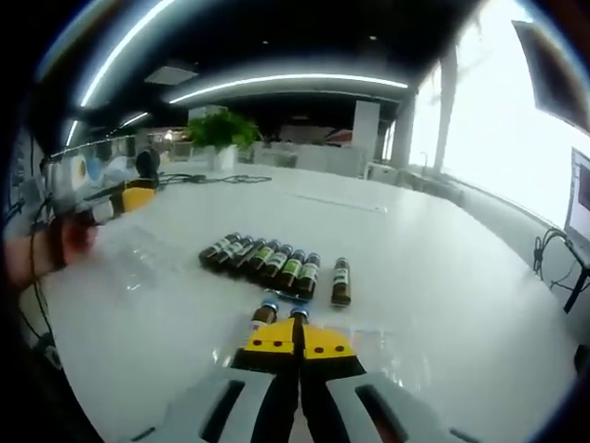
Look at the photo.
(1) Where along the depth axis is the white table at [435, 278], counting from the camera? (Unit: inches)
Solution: 8.2 in.
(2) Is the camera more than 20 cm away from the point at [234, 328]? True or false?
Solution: False.
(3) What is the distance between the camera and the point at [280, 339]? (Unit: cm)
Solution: 8.2 cm.
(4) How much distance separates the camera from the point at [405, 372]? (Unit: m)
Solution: 0.095 m.
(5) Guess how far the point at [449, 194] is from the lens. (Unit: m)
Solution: 1.271 m.
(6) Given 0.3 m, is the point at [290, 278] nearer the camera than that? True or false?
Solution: True.
